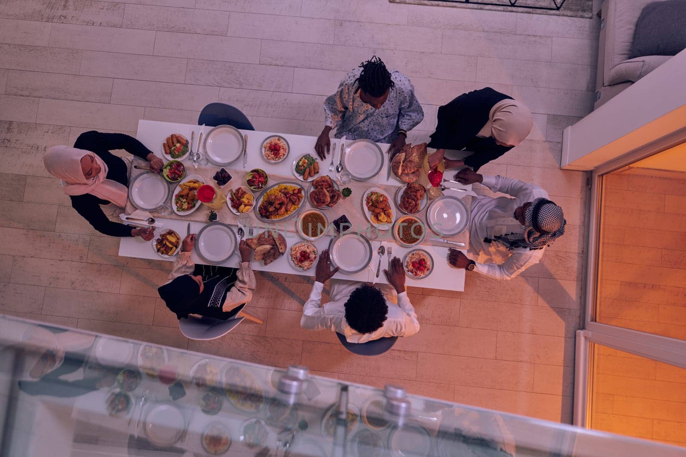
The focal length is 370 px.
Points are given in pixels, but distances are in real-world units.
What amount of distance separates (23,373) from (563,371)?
13.2 feet

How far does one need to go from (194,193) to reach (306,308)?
3.72 ft

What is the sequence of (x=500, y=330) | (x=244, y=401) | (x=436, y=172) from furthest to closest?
(x=500, y=330) > (x=436, y=172) > (x=244, y=401)

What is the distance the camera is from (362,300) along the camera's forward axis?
88.8 inches

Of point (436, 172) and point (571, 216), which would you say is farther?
point (571, 216)

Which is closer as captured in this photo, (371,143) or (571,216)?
(371,143)

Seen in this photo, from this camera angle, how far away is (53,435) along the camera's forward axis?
69.7 inches

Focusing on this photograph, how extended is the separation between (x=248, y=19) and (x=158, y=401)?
11.7ft

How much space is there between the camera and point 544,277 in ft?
11.4

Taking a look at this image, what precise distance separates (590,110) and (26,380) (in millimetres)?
4857

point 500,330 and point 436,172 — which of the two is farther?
point 500,330

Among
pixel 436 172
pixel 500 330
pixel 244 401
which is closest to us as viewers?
pixel 244 401

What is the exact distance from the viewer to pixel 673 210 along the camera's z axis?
270cm

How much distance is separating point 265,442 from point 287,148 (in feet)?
6.13

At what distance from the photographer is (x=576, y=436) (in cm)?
171

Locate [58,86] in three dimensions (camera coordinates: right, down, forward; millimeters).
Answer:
(-2902, -1446, 3725)

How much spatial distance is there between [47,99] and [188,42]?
1.54 meters

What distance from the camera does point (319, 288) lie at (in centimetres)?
264

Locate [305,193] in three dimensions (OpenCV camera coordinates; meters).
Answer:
(-0.28, -0.26, 2.66)

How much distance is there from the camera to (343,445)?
172 cm

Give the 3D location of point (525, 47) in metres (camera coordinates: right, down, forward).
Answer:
(1.85, -1.83, 3.69)

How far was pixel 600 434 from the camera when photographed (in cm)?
173

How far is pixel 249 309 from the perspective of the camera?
348 cm
